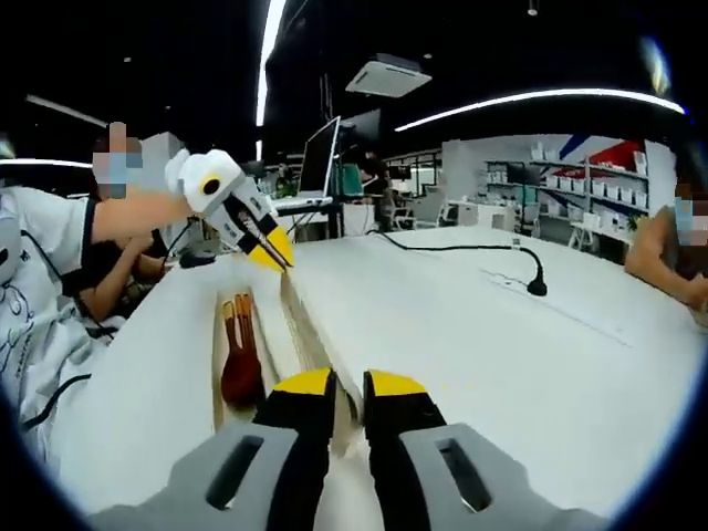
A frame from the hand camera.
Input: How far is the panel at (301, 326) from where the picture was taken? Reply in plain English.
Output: In camera coordinates, the panel at (301, 326) has a depth of 0.201 metres.
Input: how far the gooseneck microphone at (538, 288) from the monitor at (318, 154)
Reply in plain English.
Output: The straight-line distance between the gooseneck microphone at (538, 288) and the monitor at (318, 154) is 0.695 metres.
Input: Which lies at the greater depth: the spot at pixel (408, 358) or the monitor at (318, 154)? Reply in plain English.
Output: Of the pair the spot at pixel (408, 358) and the monitor at (318, 154), the one farther out is the monitor at (318, 154).
